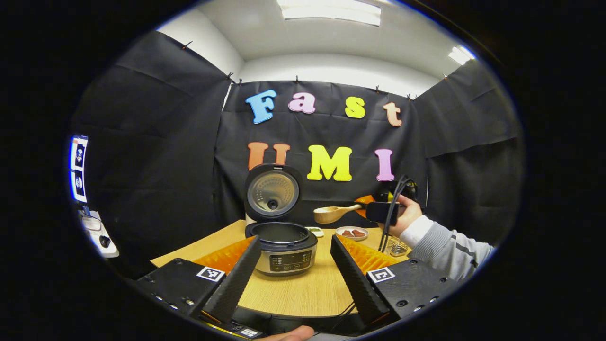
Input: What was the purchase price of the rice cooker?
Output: The purchase price of the rice cooker cannot be determined from the photo.
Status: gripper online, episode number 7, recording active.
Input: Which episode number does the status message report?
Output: The status message reports episode number 7.
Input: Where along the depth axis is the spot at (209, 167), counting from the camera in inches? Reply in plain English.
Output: Looks like 40.5 inches.
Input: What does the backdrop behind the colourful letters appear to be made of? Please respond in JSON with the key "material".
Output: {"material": "fabric"}
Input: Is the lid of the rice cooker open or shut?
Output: The lid of the rice cooker is open.
